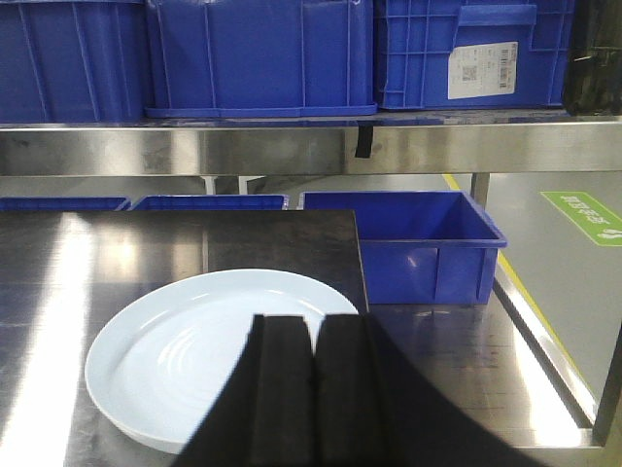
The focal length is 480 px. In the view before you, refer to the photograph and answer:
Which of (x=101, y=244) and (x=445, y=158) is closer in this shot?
(x=101, y=244)

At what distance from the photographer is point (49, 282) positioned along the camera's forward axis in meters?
0.455

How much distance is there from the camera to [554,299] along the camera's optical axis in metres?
1.741

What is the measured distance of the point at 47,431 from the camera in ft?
0.949

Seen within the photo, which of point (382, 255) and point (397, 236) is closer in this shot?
point (382, 255)

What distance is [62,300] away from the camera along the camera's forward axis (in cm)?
42.5

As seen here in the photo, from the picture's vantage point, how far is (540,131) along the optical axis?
1.844 feet

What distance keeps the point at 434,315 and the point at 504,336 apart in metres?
0.160

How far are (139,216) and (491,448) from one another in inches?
22.79

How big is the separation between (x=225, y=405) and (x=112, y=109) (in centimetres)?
64.7

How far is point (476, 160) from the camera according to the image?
1.897 feet

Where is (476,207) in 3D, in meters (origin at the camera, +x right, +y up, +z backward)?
(0.440, 0.031, -1.285)

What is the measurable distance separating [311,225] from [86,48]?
0.369 meters

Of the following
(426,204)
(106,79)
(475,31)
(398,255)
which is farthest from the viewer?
(426,204)

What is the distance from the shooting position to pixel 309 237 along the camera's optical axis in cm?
53.2

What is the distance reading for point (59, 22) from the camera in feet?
1.994

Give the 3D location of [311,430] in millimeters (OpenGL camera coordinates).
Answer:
(0, -35, -80)

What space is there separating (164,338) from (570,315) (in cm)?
164.0

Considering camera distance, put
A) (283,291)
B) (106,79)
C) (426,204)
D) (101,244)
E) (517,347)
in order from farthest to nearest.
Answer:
1. (426,204)
2. (517,347)
3. (106,79)
4. (101,244)
5. (283,291)

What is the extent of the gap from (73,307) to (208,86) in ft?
1.410

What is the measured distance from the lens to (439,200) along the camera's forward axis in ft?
4.629

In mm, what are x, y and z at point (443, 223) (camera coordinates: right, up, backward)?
(394, -12, -1433)
